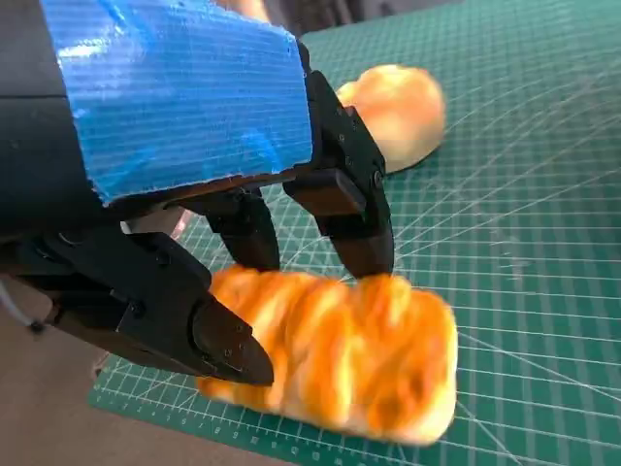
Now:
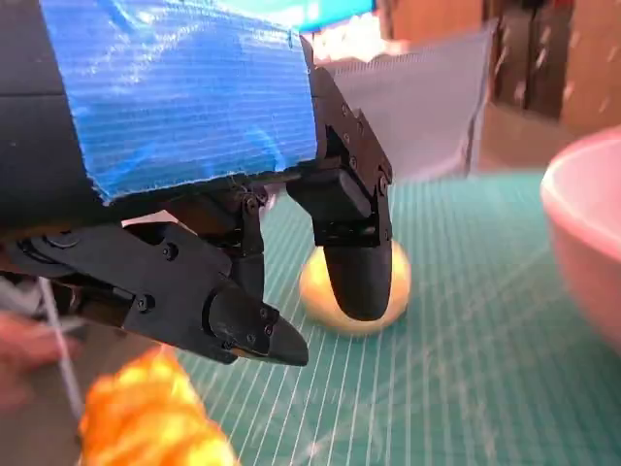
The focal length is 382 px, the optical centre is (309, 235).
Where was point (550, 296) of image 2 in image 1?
[614, 123]
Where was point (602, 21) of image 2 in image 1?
out of view
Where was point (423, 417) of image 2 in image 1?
[450, 250]
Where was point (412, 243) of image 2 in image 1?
[453, 76]
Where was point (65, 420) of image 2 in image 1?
hidden
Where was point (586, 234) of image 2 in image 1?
out of view
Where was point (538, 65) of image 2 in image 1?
out of view
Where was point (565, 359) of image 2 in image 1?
[618, 189]
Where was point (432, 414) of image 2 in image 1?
[459, 246]
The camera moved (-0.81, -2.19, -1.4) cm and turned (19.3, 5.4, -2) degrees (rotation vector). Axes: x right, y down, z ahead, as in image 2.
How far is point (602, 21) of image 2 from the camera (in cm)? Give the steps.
Match in image 1: out of view, so can't triangulate
Depth ≈ 190.4 cm
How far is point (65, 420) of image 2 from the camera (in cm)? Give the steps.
Match in image 1: hidden, so can't triangulate
Depth ≈ 115.3 cm
